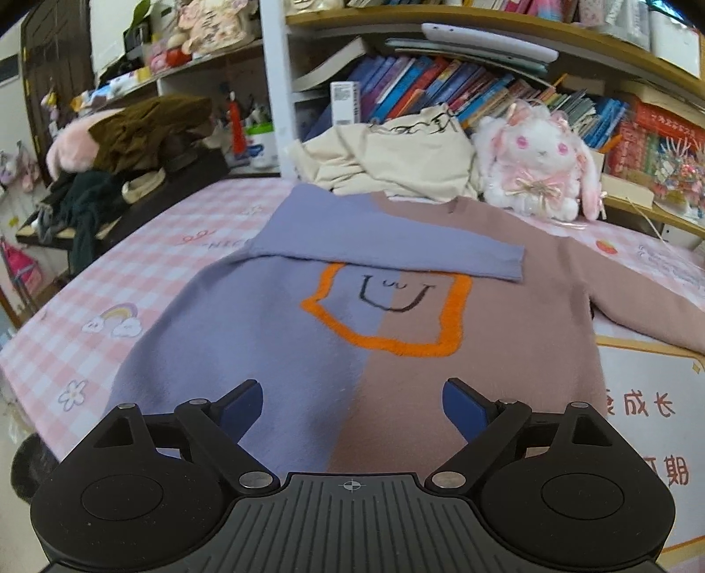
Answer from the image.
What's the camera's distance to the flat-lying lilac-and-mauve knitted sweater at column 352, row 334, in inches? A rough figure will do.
10 in
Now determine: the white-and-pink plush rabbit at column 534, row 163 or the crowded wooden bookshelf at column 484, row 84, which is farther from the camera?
the crowded wooden bookshelf
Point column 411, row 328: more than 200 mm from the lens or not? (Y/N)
Y
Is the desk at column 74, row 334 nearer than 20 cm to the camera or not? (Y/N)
N
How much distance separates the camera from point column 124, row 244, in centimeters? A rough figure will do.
45 cm
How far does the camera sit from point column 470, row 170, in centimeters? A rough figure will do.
46 cm
